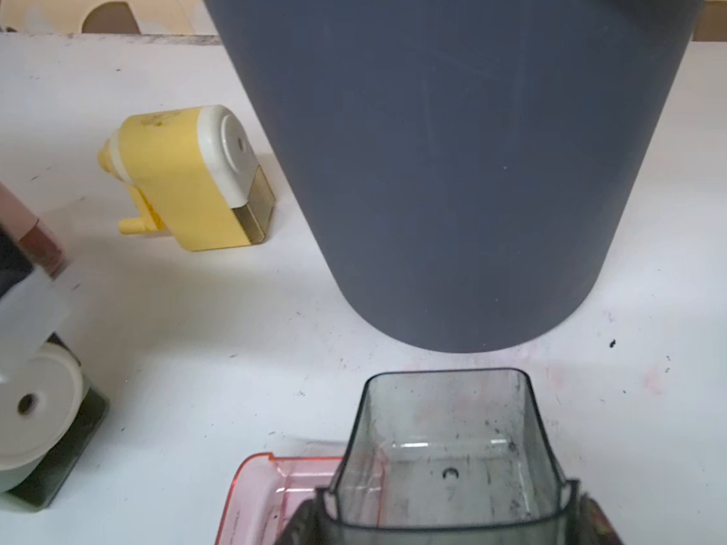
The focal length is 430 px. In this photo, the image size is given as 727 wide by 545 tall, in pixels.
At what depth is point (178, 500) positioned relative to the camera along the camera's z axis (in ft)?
0.769

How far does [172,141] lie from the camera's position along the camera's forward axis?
0.951ft

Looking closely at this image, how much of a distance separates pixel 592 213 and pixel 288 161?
0.130m

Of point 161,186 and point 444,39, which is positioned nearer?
point 444,39

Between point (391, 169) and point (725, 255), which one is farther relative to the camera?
point (725, 255)

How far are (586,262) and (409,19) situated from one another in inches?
5.64

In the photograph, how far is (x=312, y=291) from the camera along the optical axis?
0.304 m

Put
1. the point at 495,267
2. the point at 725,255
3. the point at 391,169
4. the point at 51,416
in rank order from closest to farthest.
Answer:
the point at 391,169 < the point at 495,267 < the point at 51,416 < the point at 725,255

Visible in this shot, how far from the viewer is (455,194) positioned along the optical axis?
0.155m

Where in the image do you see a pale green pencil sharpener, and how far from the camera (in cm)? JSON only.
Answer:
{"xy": [12, 434], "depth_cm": 20.8}

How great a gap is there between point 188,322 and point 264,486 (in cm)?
12.5

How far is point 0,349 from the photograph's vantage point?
0.163m

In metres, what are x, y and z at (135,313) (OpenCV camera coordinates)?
(-0.147, 0.026, 0.325)

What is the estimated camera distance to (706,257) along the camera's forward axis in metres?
0.249

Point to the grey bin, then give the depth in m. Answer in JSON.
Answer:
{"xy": [455, 140], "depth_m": 0.138}

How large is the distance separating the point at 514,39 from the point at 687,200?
0.263 m

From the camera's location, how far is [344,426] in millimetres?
238

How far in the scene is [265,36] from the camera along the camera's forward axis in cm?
14.2

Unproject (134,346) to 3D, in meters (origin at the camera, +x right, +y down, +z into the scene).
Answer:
(-0.139, 0.044, 0.306)

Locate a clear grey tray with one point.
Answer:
(449, 440)
